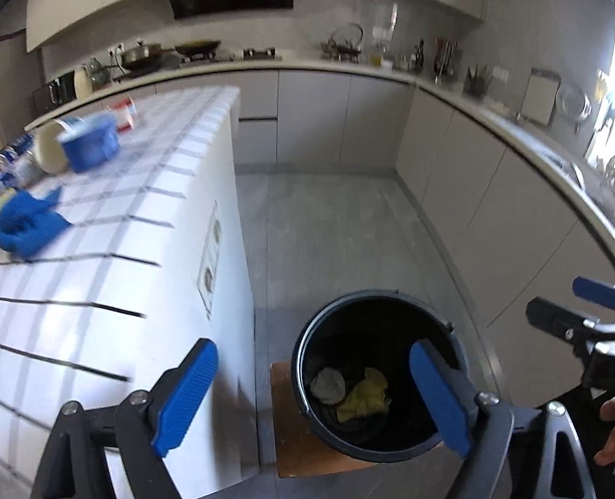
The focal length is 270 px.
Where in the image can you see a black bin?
[440,330]

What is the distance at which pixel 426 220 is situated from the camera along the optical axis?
1.523 meters

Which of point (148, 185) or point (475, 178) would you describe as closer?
point (148, 185)

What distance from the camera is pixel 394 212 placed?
164.6cm

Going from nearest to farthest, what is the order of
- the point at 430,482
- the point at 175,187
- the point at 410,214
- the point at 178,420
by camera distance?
the point at 178,420 < the point at 175,187 < the point at 430,482 < the point at 410,214

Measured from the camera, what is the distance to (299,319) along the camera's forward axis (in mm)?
1085

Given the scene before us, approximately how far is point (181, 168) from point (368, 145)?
1.717 metres

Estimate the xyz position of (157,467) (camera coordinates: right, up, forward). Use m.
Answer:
(-0.037, -0.052, 0.041)

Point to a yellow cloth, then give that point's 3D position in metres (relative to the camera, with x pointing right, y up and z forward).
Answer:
(363, 396), at (0.113, -0.291, 0.472)

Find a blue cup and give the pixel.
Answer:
[90,140]

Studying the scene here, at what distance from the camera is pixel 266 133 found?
163.2cm

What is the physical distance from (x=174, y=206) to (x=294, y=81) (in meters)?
1.515

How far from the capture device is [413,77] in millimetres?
1456

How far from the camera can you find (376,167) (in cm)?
189.1

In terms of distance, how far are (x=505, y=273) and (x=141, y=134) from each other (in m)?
1.223

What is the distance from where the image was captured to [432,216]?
145.2cm

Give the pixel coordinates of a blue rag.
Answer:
[28, 226]

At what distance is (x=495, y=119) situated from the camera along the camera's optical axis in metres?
0.927

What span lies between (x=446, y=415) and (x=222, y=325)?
16.40 inches

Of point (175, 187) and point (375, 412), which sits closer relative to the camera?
point (175, 187)

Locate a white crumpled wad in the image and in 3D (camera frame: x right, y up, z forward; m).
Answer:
(327, 385), at (0.040, -0.271, 0.489)

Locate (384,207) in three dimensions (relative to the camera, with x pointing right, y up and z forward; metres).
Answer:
(0.495, 0.272, 1.671)

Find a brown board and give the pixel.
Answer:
(306,449)
